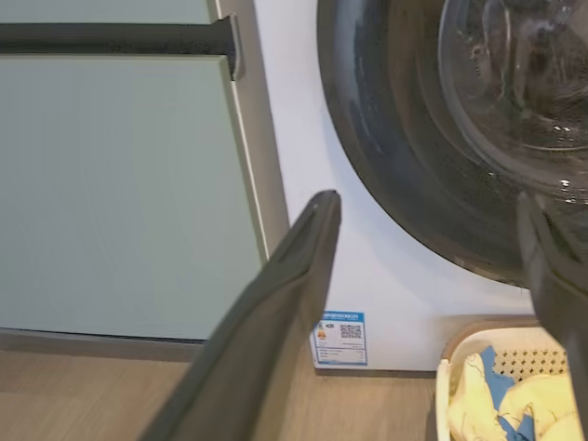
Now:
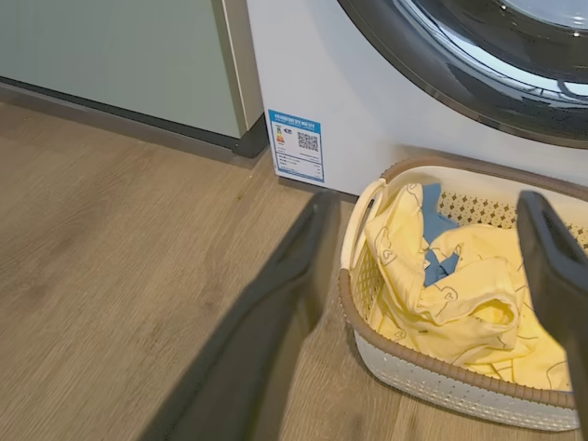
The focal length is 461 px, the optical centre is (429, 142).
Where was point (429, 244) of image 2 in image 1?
[498, 410]
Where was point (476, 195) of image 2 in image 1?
[525, 347]
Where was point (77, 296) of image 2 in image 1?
out of view
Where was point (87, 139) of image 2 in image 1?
[101, 373]
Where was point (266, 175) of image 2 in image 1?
[305, 370]
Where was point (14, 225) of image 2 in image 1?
out of view
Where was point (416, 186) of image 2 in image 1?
[474, 357]
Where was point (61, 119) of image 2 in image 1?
[67, 356]
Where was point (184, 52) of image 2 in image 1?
[223, 275]
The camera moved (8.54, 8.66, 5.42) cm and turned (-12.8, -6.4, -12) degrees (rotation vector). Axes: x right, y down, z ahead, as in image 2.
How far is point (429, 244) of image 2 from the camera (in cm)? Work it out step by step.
Match in image 1: (498, 410)
Lens distortion: small
Corrected for the turn = (498, 410) rotated by (12.8, 6.4, 12) degrees = (499, 302)
Parallax in x = 499 - 429 = 70 px
Pixels from centre = 499 - 429 = 70 px
Depth = (focal length * move right - pixels from centre * move ahead) / parallax = (461 * 8.54 - 70 * 5.42) / 70 = (3936.94 - 379.4) / 70 = 3557.54 / 70 = 50.8 cm
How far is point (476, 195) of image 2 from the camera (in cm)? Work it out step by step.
Match in image 1: (525, 347)
Lens distortion: small
Corrected for the turn = (525, 347) rotated by (12.8, 6.4, 12) degrees = (538, 256)
Parallax in x = 538 - 476 = 62 px
Pixels from centre = 538 - 429 = 109 px
Depth = (focal length * move right - pixels from centre * move ahead) / parallax = (461 * 8.54 - 109 * 5.42) / 62 = (3936.94 - 590.78) / 62 = 3346.16 / 62 = 54.0 cm
